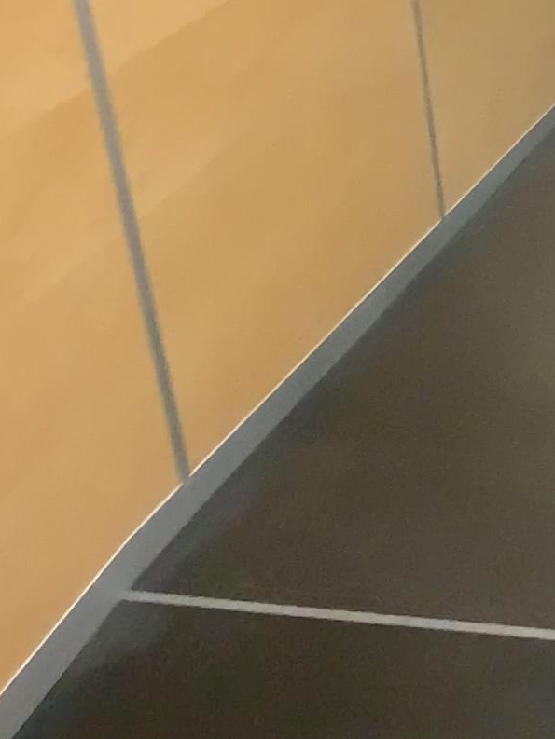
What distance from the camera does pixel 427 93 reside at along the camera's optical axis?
4014 millimetres

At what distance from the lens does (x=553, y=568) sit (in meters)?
2.44

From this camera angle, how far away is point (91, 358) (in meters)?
2.47

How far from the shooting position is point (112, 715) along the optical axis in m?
2.29

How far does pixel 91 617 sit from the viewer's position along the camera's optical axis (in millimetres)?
2482

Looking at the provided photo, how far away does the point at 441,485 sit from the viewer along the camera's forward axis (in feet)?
9.08

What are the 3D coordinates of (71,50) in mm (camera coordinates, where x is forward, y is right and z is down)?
(2365, -329, -507)

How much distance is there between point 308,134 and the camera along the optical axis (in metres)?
3.27

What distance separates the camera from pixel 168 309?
2710mm

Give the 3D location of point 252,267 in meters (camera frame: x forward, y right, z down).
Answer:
(3.03, -0.05, -0.21)

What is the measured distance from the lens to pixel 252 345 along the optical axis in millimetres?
3045

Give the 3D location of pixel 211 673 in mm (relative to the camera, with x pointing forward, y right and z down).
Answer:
(2342, -100, 463)
